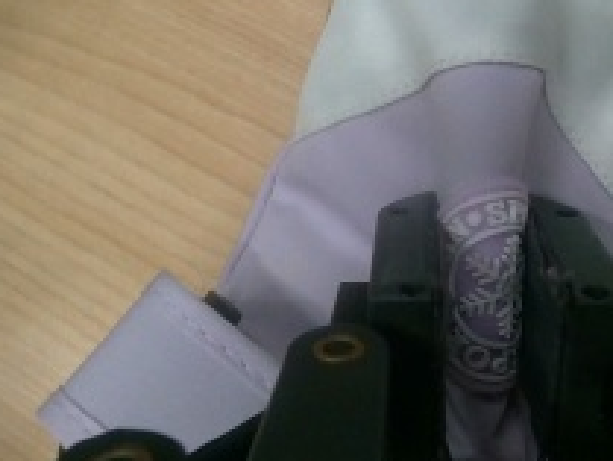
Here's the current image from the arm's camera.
The additional distance from the camera to the spot at pixel (151, 221), beyond the spot at pixel (579, 456), is 0.115 m.
The additional distance from the camera to the spot at pixel (57, 283), beyond the spot at pixel (544, 362), is 0.114 m.
The range from the camera to the spot at pixel (467, 121) is 0.100 m.
Taking depth into account, the spot at pixel (151, 221) and the spot at pixel (57, 283) are 0.032 m apart.
Weighing the spot at pixel (98, 51) against the spot at pixel (547, 330) for camera distance, the nearer is the spot at pixel (547, 330).
Measured point to point, the spot at pixel (544, 362) and the spot at pixel (467, 121) are 0.041 m apart.
